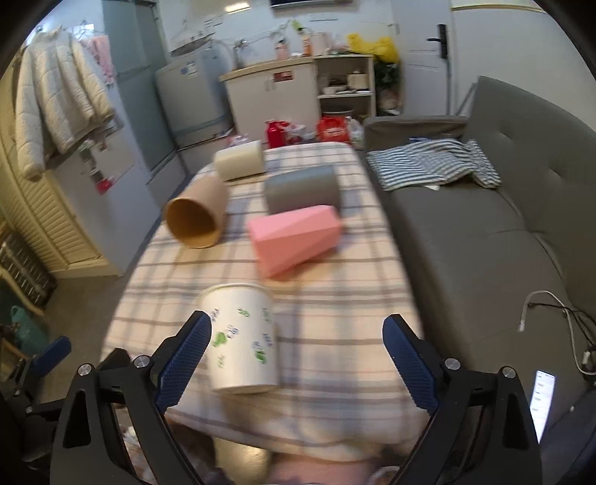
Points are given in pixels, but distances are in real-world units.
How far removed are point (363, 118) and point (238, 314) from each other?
6.981 feet

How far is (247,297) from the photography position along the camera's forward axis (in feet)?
0.588

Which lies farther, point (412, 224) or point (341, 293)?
point (412, 224)

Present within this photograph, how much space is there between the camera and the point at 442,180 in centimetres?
67.4

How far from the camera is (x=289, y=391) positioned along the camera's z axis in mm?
171

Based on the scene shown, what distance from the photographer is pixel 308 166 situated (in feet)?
1.491

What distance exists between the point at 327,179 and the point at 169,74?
193.9 cm

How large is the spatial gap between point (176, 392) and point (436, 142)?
1068mm

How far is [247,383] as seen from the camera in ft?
0.451

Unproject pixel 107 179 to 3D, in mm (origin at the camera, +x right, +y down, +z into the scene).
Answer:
(-1127, -424, 960)

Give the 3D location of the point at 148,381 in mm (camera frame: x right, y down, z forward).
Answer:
(-54, 48, 60)

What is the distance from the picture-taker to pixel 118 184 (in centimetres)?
104.9

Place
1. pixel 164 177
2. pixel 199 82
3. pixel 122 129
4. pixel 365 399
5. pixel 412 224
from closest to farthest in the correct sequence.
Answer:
pixel 365 399, pixel 412 224, pixel 122 129, pixel 199 82, pixel 164 177

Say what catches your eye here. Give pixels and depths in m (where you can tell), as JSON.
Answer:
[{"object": "lit phone", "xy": [544, 396]}, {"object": "cream cup", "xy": [240, 160], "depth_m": 0.423}, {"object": "grey sofa", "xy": [484, 231], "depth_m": 0.508}, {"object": "pink faceted cup", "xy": [296, 239], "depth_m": 0.237}, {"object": "grey cup", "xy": [302, 188], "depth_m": 0.284}, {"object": "striped cloth", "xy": [432, 164], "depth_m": 0.715}]

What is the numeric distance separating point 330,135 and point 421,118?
900 millimetres

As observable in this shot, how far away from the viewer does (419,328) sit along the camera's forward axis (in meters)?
0.192

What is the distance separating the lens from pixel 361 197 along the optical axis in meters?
0.349

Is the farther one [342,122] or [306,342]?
[342,122]
